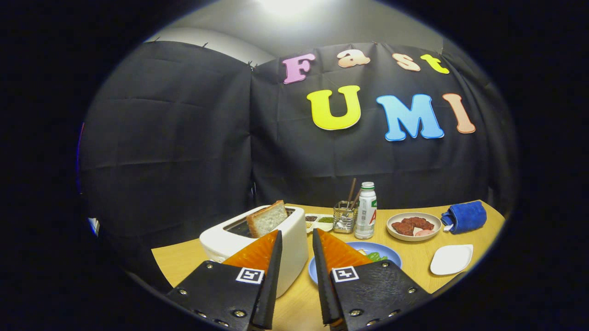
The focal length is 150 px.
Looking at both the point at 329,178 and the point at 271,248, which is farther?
the point at 329,178

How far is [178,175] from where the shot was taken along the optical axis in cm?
64.3

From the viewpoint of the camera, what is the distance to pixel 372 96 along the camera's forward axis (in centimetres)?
68.2

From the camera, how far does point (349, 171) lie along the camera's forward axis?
76.1 centimetres

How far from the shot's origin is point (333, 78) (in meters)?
0.79

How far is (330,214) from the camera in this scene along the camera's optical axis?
26.67 inches

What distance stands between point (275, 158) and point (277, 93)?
0.56 meters

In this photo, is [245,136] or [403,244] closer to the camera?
[403,244]

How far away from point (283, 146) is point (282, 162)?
0.12 metres

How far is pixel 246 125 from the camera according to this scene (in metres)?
1.05

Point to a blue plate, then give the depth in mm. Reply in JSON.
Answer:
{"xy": [389, 254], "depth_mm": 263}

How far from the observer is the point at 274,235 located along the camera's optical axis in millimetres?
130

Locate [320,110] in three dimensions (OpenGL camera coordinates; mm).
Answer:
(134, 420, -834)

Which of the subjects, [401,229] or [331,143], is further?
[331,143]

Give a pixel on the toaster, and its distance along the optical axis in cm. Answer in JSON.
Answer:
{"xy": [221, 241], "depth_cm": 17.0}

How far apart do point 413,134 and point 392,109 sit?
0.20 m

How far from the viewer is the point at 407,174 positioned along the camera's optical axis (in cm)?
61.9

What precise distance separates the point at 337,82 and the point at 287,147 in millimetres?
596

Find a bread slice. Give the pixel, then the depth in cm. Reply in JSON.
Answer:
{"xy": [267, 219], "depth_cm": 24.9}

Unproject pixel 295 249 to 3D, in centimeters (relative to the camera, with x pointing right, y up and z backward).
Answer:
(-0.6, -17.1, -25.0)
